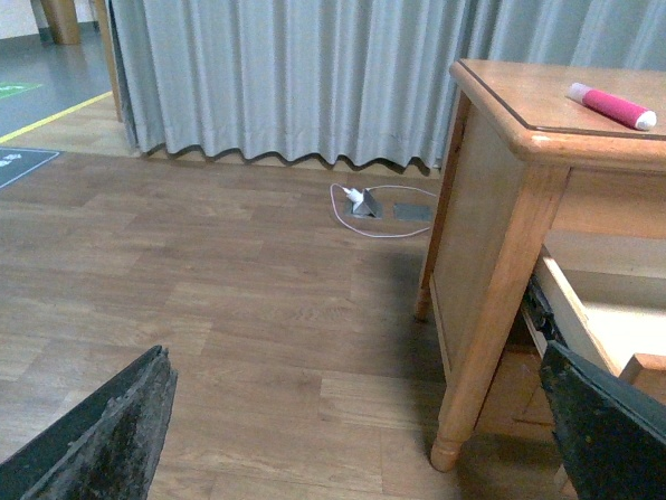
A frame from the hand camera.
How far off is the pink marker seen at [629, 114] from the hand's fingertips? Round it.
approx 16 inches
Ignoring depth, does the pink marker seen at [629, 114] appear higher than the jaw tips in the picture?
yes
